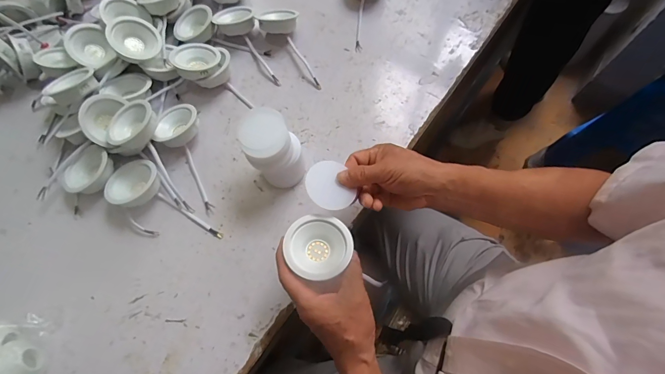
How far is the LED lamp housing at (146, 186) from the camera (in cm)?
47.1
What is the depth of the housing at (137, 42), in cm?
53.3
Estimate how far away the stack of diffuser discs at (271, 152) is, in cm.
45.5
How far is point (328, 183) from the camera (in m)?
0.387
